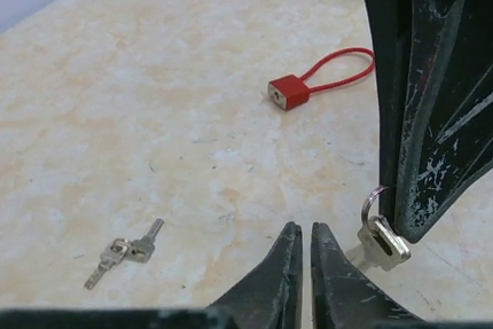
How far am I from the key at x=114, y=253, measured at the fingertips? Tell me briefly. The separation between the fingertips and the key at x=114, y=253 measures 0.247 metres.
